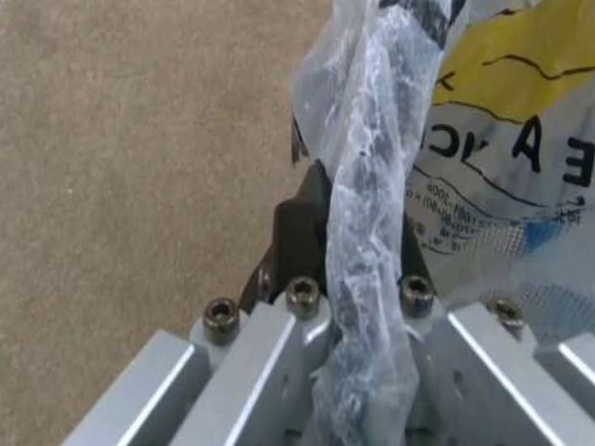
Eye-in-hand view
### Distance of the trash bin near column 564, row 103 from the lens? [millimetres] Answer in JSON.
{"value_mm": 172}

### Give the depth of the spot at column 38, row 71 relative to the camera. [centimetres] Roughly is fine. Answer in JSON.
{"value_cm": 44}

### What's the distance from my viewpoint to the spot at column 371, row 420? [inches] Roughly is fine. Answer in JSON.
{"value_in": 4}

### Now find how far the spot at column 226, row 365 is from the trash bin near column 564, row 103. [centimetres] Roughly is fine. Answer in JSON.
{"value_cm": 17}

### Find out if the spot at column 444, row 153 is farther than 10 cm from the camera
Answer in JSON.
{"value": true}

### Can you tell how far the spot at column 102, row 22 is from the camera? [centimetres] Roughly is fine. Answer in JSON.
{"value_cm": 47}

